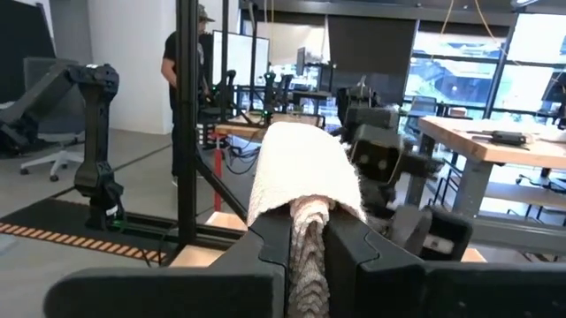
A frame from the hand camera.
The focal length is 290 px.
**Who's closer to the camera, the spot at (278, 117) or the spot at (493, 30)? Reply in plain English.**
Pretty sure it's the spot at (278, 117).

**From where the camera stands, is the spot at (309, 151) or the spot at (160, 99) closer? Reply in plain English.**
That's the spot at (309, 151).

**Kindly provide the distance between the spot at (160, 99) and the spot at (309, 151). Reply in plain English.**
About 4.95 m.

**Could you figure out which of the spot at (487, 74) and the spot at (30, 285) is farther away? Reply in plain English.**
The spot at (487, 74) sits farther back.

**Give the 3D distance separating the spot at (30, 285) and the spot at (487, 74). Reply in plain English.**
About 5.54 m.

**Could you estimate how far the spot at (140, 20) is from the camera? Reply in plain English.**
I'd estimate 4.26 m.

